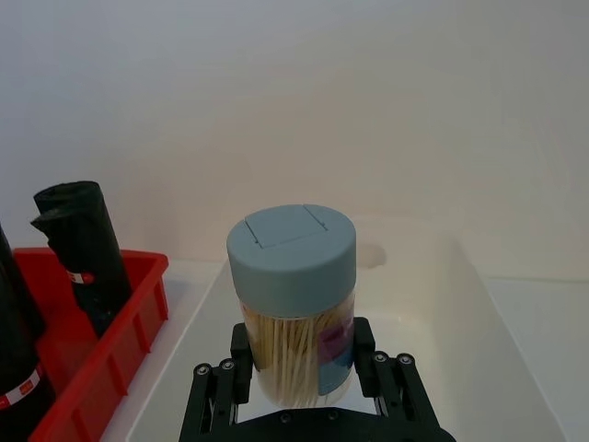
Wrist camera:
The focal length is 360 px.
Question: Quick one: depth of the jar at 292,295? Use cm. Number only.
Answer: 11.1

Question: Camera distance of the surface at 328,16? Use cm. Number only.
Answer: 33.9

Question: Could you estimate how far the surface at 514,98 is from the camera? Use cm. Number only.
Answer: 35.3

